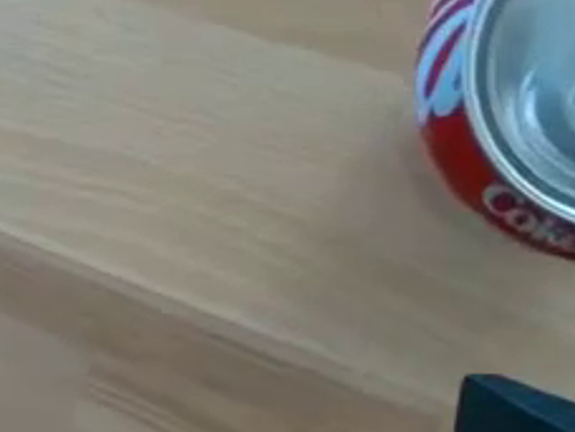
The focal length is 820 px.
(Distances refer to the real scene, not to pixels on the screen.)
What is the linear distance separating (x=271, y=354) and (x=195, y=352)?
0.038m

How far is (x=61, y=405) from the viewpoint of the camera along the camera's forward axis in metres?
0.425

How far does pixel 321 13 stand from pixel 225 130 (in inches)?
1.78

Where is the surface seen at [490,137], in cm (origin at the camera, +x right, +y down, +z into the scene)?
(3.1, -1.2, 14.3)

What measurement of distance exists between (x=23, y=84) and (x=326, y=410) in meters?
0.227

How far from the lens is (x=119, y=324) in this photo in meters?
0.421

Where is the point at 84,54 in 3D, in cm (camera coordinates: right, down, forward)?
(-6.8, -5.4, 27.0)

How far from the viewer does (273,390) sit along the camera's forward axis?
414 millimetres

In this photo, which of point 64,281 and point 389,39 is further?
point 64,281

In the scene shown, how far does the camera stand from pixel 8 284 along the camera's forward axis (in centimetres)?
42.6

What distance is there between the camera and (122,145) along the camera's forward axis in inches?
10.60

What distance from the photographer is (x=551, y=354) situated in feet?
0.848

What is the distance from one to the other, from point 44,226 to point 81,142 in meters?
0.032

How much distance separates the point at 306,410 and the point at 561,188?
0.955 feet

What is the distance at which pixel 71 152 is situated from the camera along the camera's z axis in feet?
0.888

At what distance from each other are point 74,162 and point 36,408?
0.208 m

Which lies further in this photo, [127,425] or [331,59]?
[127,425]

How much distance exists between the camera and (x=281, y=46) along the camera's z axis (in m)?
0.263

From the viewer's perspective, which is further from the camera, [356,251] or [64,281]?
[64,281]

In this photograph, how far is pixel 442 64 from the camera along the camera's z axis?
0.150 m

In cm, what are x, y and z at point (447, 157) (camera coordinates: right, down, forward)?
(2.7, -1.0, 15.5)
